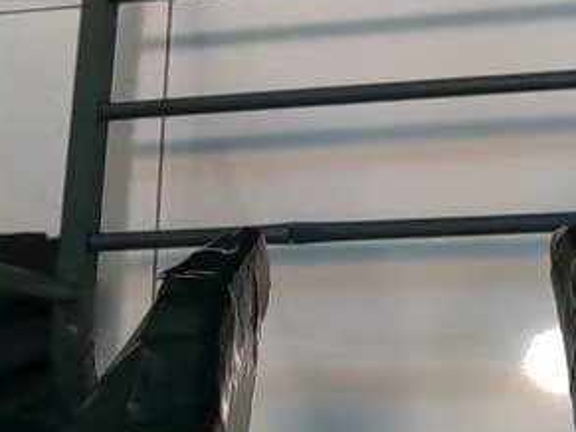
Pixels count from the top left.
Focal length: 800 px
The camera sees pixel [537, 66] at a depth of 0.655 meters.
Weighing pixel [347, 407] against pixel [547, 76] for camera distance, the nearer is pixel [547, 76].
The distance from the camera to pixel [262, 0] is 0.730 meters.
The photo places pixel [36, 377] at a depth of 0.661 meters.
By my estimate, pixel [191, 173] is 0.717 meters from the camera.
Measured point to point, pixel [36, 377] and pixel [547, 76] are 0.457 meters apart.
